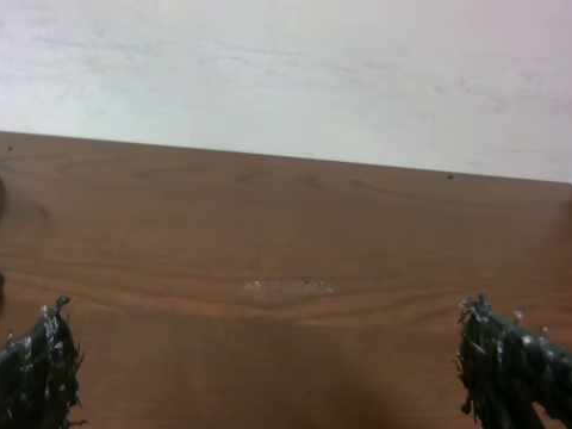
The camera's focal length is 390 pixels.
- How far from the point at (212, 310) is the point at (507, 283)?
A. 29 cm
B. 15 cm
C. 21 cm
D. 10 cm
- A
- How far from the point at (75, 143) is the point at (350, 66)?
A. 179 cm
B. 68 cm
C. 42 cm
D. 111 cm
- C
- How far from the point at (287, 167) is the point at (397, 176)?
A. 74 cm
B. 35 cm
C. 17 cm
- C
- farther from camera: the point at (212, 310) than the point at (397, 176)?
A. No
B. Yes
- A
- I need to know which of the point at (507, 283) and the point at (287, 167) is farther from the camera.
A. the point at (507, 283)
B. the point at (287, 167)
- B
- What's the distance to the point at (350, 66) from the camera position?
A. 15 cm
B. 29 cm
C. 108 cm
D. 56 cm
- D
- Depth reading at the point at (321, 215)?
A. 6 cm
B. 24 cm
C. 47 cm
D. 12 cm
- C
